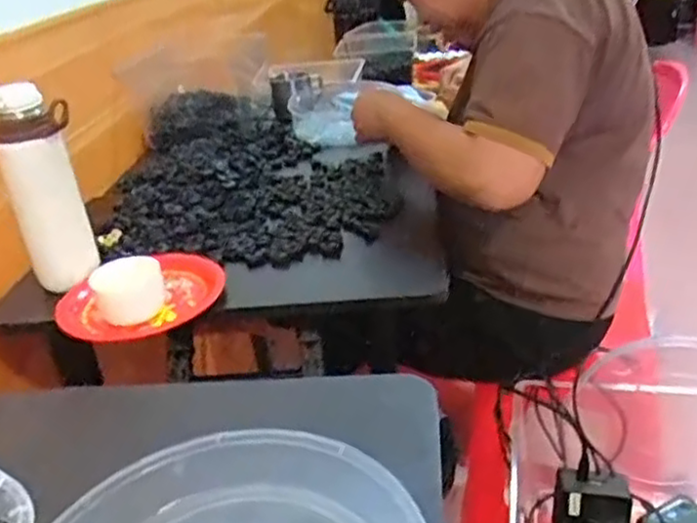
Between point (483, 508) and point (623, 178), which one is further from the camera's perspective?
point (483, 508)

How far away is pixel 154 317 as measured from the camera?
0.736m

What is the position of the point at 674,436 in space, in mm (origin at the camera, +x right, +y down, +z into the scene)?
(373, 201, 787)

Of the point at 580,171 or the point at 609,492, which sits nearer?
the point at 609,492

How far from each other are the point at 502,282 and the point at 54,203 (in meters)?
0.557

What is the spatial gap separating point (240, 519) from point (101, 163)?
0.868 m

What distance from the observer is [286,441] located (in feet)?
1.566

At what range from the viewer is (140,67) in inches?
63.71

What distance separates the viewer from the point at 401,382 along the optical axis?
0.574 m

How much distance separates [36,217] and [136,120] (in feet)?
1.588

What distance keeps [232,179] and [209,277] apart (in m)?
0.246

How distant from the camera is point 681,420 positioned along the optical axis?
0.778 meters

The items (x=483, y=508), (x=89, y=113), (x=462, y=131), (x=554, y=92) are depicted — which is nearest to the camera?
(x=462, y=131)

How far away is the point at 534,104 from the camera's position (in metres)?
1.083

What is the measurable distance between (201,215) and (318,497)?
50.6cm

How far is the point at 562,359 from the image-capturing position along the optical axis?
982 millimetres

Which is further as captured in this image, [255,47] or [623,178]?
[255,47]

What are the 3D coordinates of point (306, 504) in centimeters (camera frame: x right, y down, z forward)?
(-2.9, 16.4, 47.1)

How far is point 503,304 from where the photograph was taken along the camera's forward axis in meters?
0.940

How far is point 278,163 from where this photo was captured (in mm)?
1105

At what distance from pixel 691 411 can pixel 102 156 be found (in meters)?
0.964

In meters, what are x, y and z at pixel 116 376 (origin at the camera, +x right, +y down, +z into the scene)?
(-0.300, 0.148, 0.907)

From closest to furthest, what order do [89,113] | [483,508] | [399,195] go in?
[399,195] → [89,113] → [483,508]
